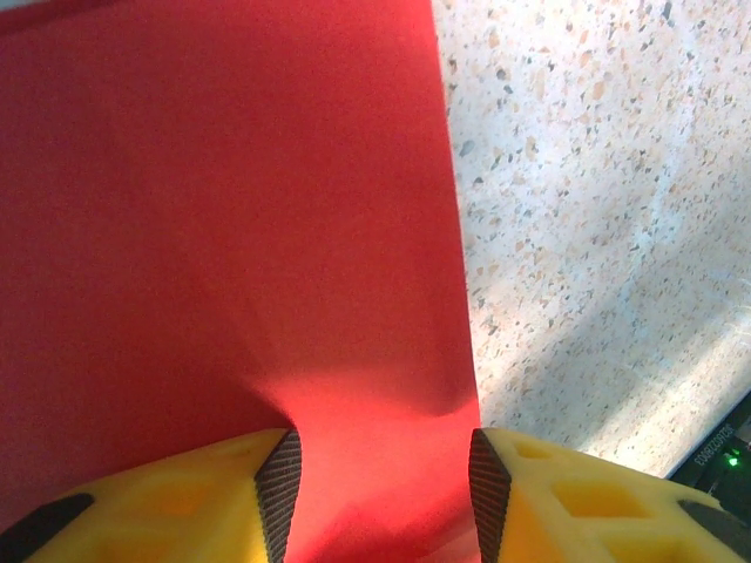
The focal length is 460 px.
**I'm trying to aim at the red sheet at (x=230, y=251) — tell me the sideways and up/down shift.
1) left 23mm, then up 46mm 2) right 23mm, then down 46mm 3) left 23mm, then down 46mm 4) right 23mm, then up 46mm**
1

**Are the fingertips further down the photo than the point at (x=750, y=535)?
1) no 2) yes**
1

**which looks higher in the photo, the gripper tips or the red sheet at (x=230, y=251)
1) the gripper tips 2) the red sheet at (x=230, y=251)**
2

